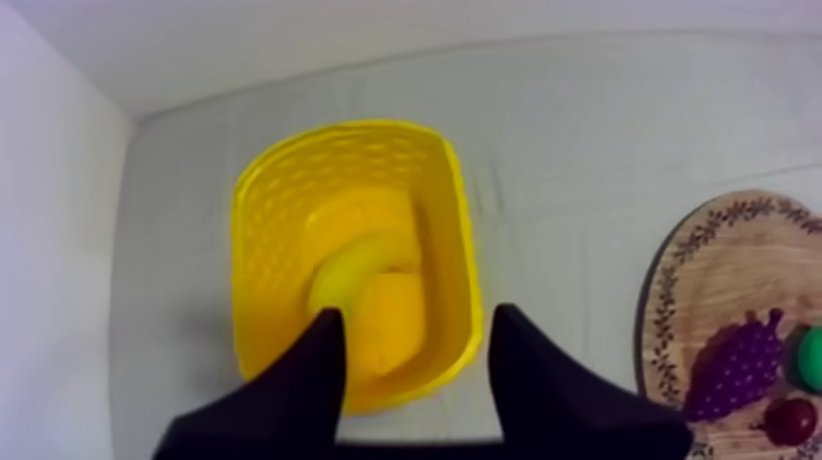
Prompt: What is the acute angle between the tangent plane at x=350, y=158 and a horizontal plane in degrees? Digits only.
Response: 83

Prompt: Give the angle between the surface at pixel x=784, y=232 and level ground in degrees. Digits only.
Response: 10

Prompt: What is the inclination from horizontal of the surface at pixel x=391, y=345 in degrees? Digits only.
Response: 4

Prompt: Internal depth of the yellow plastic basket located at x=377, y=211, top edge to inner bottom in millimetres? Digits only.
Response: 111

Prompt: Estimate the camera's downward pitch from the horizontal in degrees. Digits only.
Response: 71

